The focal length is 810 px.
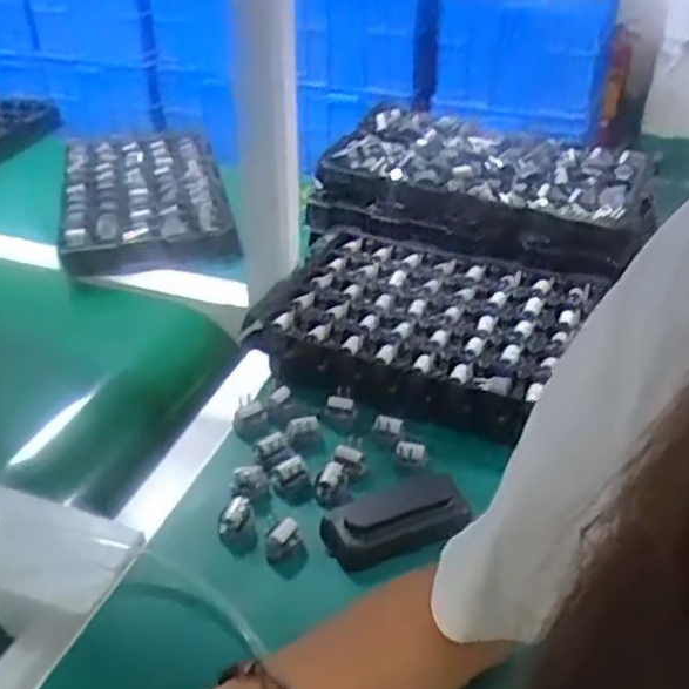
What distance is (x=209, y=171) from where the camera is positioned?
1.044m

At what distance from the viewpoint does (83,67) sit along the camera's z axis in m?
2.270

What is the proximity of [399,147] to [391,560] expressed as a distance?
1.672 ft

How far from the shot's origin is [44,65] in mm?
2447

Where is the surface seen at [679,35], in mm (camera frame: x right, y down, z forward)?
(855, -789, 2125)

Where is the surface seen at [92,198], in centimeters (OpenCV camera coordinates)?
(-31.1, -17.9, 100.1)

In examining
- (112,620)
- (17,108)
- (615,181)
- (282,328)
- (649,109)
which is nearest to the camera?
(112,620)

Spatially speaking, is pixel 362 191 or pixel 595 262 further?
pixel 362 191

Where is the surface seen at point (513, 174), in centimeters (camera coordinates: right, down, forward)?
(17.7, -17.8, 86.3)

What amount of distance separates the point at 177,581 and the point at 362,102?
6.117ft

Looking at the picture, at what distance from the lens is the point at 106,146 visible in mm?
1086

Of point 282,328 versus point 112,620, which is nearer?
point 112,620

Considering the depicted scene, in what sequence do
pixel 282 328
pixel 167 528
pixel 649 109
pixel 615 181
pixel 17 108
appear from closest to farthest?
1. pixel 167 528
2. pixel 282 328
3. pixel 615 181
4. pixel 17 108
5. pixel 649 109

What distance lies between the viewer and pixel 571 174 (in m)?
0.865

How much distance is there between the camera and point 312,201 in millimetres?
871

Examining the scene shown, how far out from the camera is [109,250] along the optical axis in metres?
0.884

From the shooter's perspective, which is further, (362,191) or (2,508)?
(362,191)

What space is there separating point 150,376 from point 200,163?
36.7cm

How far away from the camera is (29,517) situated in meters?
0.545

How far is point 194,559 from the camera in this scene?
570mm

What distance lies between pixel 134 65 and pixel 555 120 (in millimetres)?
1137

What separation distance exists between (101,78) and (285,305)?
183.3cm

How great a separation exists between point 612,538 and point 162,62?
7.016 ft
